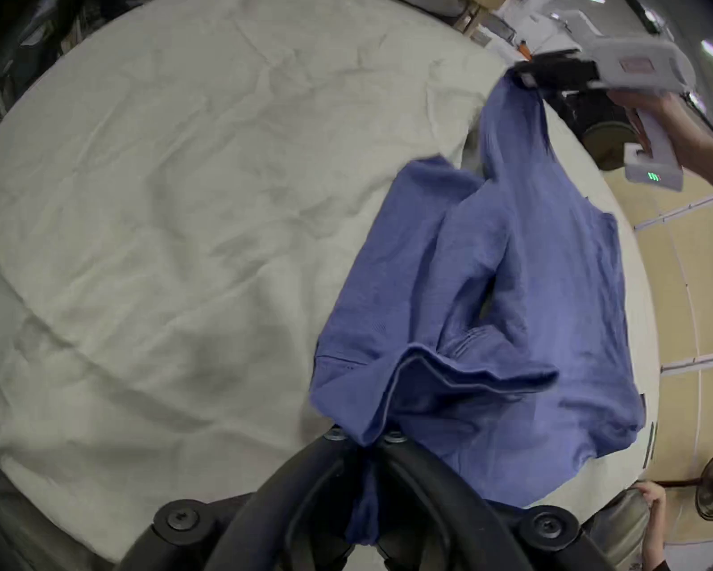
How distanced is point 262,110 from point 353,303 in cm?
12.7

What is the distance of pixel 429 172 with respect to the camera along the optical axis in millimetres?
144

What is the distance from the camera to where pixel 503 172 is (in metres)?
0.183

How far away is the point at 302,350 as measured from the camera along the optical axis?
104mm

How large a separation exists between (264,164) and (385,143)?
0.081 meters

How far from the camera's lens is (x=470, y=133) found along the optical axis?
19.8 cm

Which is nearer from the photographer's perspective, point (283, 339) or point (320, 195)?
point (283, 339)

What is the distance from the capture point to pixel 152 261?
87mm

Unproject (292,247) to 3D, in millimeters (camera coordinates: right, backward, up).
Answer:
(-30, -116, 18)

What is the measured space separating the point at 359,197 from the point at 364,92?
4.08 inches

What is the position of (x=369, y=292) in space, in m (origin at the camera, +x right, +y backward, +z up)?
(0.006, -0.116, -0.003)

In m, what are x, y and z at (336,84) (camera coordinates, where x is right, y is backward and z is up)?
(-0.017, -0.153, 0.151)

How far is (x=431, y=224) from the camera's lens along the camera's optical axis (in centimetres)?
13.4

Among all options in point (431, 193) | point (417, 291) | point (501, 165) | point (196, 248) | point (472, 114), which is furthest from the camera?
point (472, 114)

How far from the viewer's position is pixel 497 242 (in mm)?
134

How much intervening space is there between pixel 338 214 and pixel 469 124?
0.601 ft

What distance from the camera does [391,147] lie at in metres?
0.153

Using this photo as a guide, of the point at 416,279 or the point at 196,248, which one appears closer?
the point at 196,248

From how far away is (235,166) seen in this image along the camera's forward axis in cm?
11.0

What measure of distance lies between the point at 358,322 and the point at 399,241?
4.7 centimetres

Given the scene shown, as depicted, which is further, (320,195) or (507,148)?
(507,148)

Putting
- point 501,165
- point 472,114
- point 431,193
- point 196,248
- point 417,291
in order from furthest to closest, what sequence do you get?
point 472,114
point 501,165
point 431,193
point 417,291
point 196,248

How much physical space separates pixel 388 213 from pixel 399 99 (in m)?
0.124
